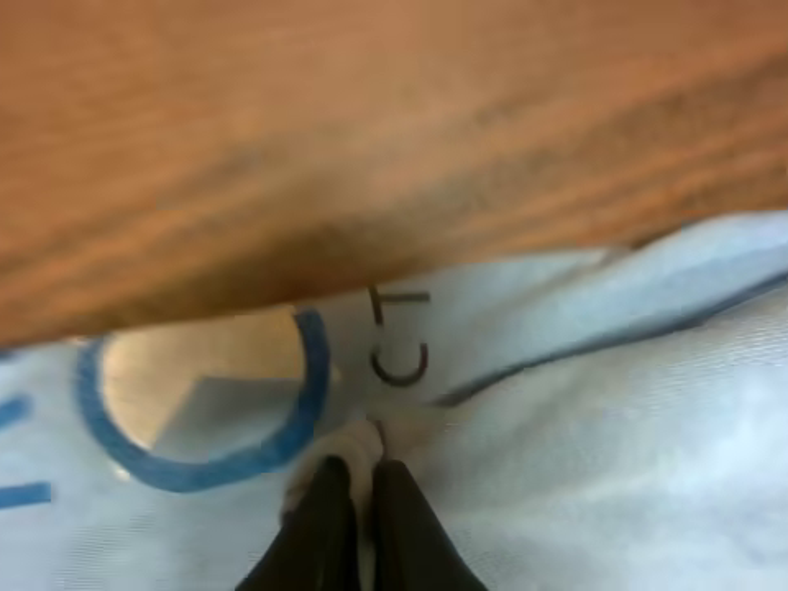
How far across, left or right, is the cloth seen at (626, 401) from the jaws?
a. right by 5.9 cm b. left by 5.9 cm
a
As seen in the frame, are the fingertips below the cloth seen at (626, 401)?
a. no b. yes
b
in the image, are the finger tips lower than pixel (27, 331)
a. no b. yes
b
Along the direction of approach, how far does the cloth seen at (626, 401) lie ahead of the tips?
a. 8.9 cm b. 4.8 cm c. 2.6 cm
c
